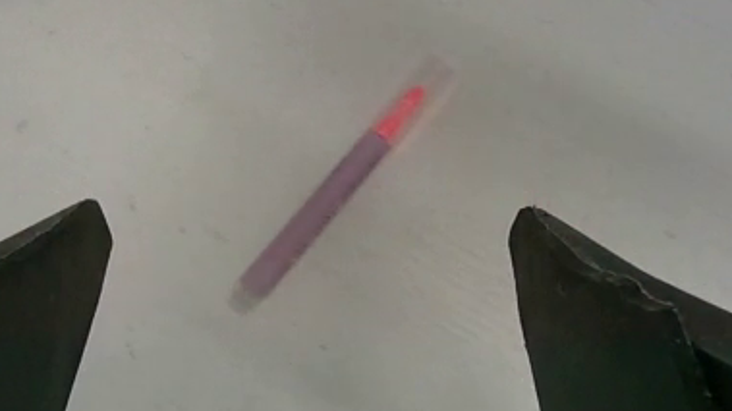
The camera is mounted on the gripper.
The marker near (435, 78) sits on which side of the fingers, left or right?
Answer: Right
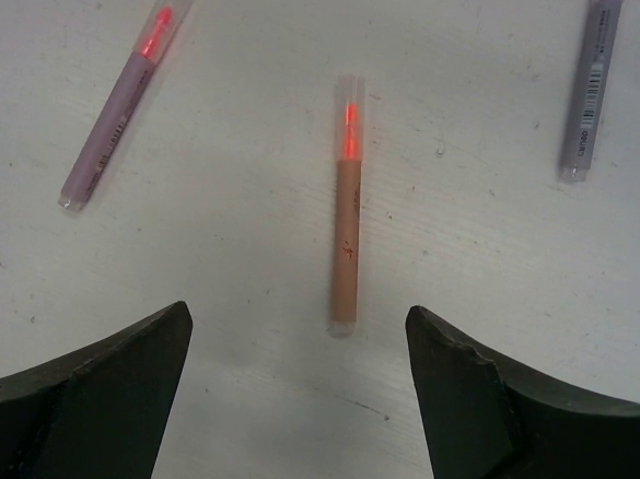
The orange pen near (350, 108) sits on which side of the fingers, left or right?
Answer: Right
